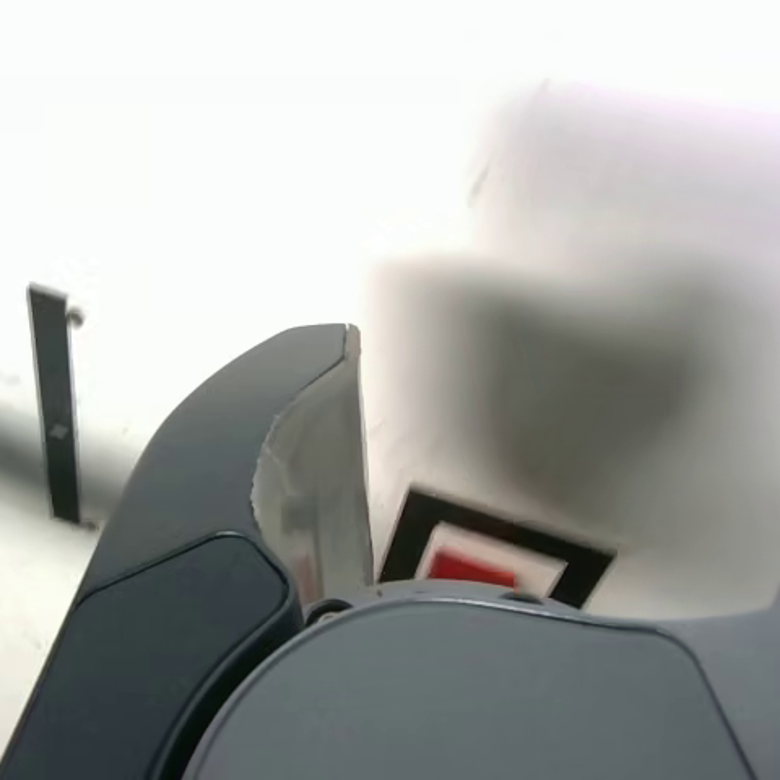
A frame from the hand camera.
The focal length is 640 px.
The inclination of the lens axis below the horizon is 58 degrees.
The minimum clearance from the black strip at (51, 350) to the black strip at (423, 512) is 17.1 centimetres.
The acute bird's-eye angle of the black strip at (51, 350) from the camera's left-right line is 77 degrees.
